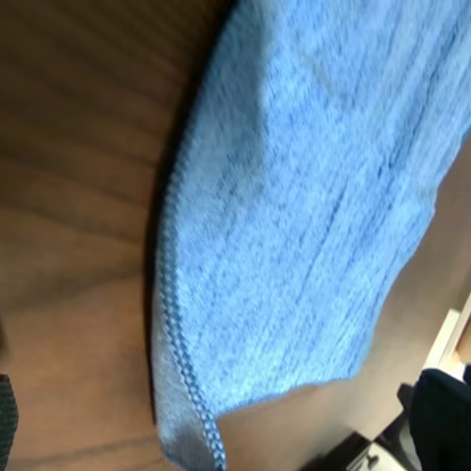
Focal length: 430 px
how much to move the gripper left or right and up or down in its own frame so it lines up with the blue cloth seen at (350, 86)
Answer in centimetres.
right 6.4, up 5.0
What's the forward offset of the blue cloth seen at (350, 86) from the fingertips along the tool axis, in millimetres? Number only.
127
